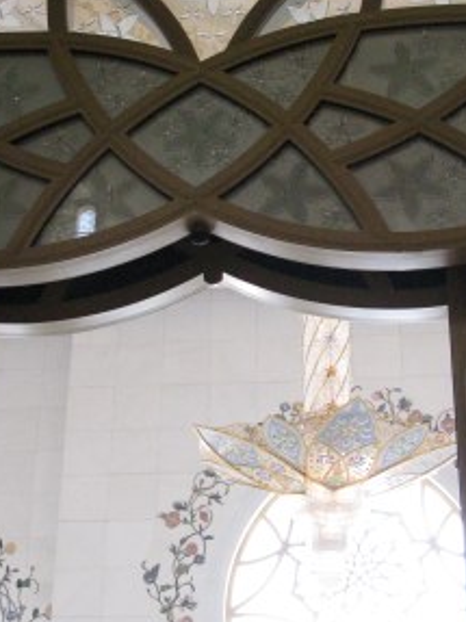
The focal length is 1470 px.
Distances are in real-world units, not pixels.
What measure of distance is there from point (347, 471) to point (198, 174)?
5.15 meters

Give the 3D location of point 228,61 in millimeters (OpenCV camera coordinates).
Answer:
(-11, -607, 3557)

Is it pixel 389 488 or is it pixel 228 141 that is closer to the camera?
pixel 228 141

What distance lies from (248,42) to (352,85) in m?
0.29

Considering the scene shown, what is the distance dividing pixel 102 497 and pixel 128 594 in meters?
0.60

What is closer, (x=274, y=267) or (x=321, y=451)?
(x=274, y=267)

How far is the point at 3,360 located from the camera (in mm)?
9182

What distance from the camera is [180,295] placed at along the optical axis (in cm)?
362

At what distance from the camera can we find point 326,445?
334 inches

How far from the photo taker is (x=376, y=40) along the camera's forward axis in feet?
11.6

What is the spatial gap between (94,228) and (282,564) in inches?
213

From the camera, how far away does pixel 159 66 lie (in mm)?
3593

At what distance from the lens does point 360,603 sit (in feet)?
27.9

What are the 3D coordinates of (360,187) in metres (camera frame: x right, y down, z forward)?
(0.29, -0.28, 3.33)

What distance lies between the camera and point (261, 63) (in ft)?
11.7

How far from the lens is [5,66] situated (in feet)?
12.1

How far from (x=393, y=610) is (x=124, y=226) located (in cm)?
557

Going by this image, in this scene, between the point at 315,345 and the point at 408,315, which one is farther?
the point at 315,345

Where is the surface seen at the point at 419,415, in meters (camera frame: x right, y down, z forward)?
(1.08, 0.60, 8.60)

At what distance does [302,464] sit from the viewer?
27.8 feet

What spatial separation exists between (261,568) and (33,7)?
5240 millimetres
